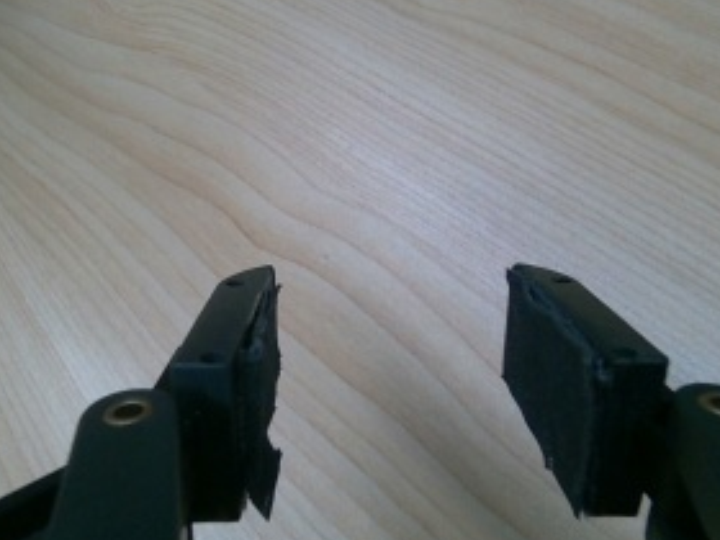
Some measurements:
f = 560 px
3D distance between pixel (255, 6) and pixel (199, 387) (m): 0.209
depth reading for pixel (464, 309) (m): 0.158
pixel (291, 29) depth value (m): 0.223
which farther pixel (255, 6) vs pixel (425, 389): pixel (255, 6)
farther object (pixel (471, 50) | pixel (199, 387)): pixel (471, 50)
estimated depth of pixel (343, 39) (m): 0.215
